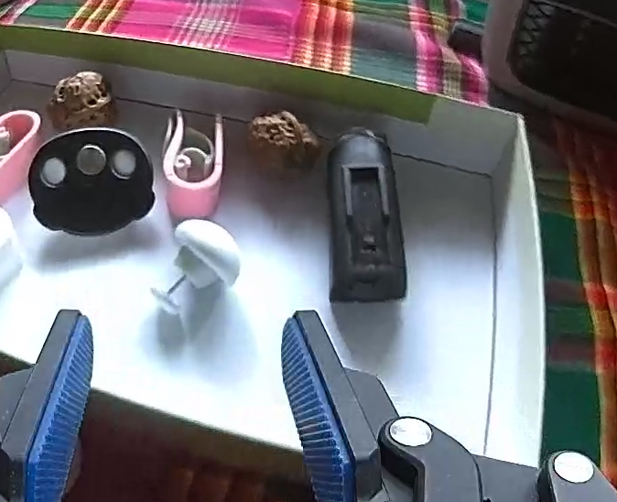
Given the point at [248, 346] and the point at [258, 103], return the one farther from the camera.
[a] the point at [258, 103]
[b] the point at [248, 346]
a

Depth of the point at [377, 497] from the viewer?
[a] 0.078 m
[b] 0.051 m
a

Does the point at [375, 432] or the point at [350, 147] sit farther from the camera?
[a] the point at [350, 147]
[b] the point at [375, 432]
a

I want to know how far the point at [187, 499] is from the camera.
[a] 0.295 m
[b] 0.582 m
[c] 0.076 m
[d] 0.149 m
d

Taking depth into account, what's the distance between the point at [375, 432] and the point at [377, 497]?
0.012 m

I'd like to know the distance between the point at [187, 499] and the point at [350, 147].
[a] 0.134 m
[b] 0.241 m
a

